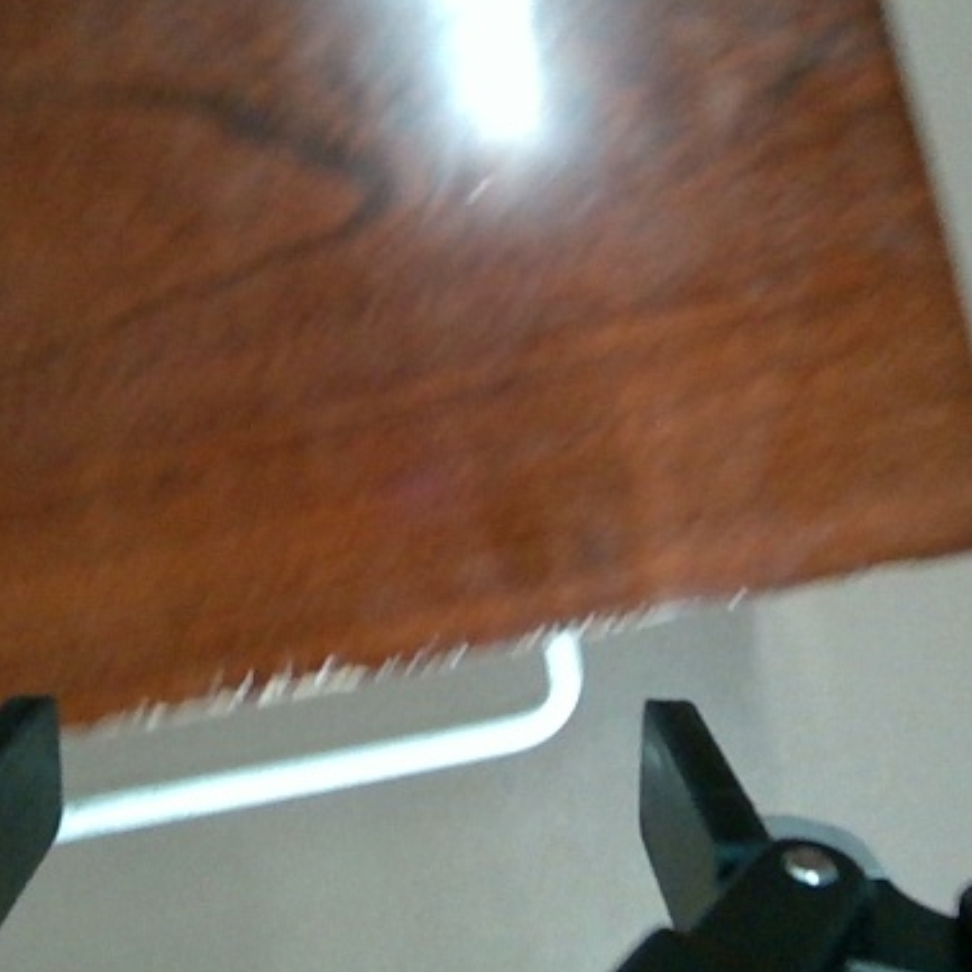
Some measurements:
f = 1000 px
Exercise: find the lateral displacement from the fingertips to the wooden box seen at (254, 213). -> left 2.3 centimeters
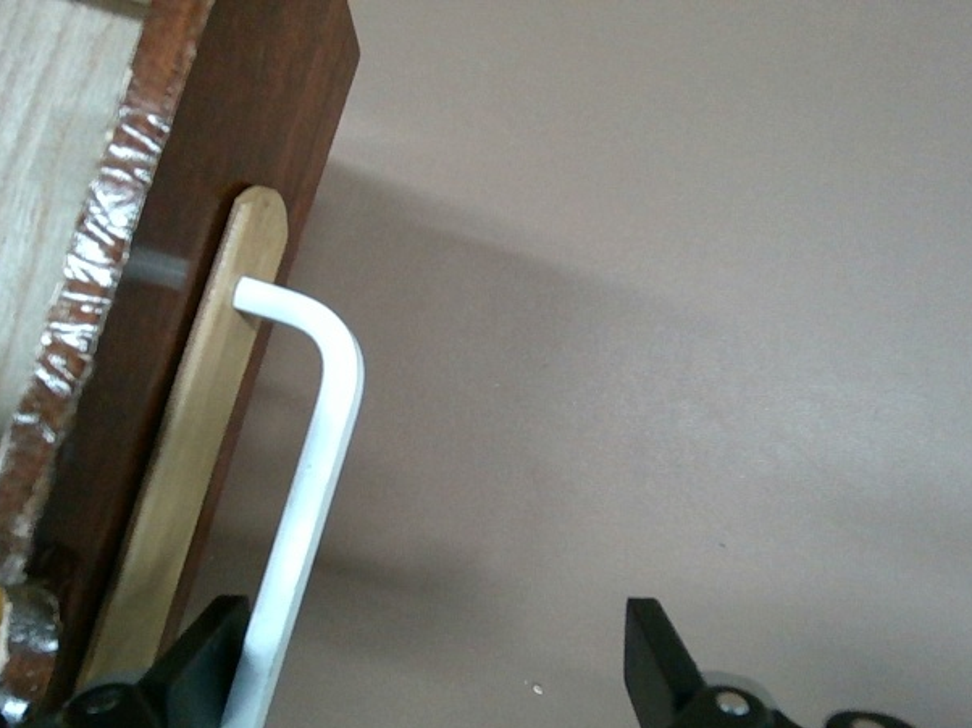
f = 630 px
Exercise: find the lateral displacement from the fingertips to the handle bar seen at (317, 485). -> left 2.4 centimeters
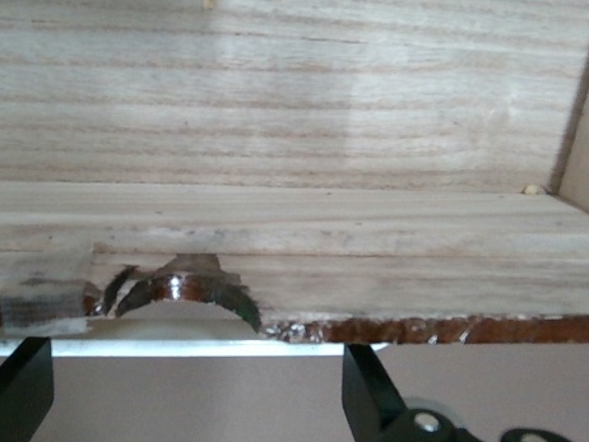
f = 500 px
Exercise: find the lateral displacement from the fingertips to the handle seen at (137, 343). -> left 1.9 centimeters
